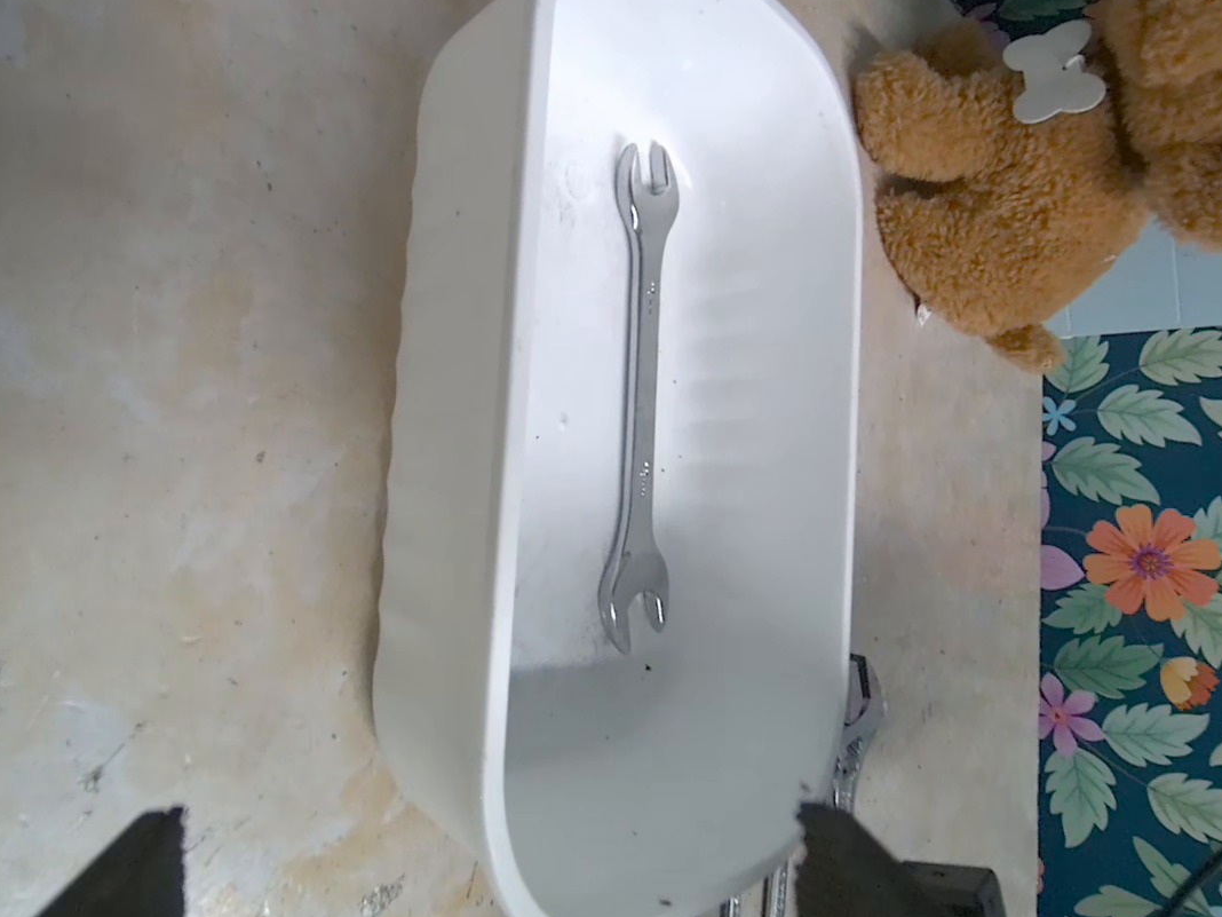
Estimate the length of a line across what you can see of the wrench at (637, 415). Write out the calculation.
Physical size ≈ 14.4 cm
Opposite edges: (633, 610), (644, 179)
Apparent size = √((644 − 633)² + (610 − 179)²) = 431 px
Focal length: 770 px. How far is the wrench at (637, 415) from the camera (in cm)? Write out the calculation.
Depth = focal length × physical size ÷ apparent size = 770 × 14.4 ÷ 431 = 25.7 cm
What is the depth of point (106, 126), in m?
0.169
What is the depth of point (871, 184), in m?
0.432
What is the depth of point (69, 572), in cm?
16.2
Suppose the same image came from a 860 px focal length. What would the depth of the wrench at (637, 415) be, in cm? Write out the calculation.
Depth = focal length × physical size ÷ apparent size = 860 × 14.4 ÷ 431 = 28.7 cm
